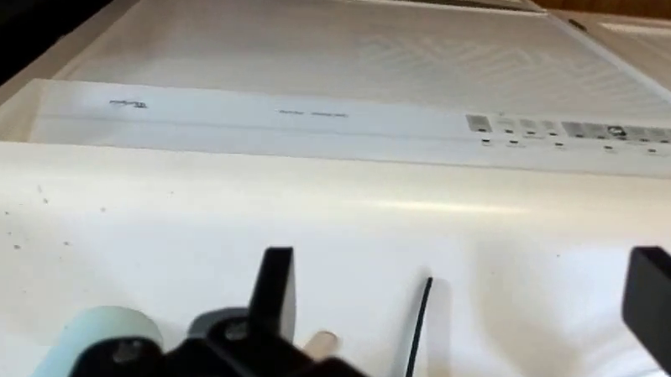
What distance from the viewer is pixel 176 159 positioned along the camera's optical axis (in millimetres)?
323

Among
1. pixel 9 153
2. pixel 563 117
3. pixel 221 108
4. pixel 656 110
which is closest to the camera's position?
pixel 9 153

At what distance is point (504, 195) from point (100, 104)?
0.991 ft

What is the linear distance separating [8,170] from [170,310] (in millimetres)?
112

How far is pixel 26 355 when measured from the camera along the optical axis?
362 mm

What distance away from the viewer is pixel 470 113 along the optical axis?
0.504 meters

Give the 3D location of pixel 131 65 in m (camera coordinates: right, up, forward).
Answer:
(-0.192, 0.115, 0.584)

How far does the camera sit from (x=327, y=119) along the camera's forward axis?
467 millimetres

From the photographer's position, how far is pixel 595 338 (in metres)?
0.378

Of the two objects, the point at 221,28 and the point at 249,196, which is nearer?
the point at 249,196

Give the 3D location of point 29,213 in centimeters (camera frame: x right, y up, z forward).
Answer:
(-15.6, -1.3, 31.7)

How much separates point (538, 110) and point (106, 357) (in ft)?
1.602

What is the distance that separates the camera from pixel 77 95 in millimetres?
473

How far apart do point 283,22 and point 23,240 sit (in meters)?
0.534

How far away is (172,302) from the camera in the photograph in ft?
1.143

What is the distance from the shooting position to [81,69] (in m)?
0.563

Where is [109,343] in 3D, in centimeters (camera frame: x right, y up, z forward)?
(-3.9, -2.7, 10.7)

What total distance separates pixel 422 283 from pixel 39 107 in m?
0.301

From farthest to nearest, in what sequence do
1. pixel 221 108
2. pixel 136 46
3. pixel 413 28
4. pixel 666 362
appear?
pixel 413 28 > pixel 136 46 > pixel 221 108 > pixel 666 362

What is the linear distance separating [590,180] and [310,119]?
20.8 cm

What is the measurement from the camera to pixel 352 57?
0.664 m

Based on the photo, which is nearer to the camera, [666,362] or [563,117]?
[666,362]

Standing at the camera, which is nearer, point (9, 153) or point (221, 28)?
point (9, 153)
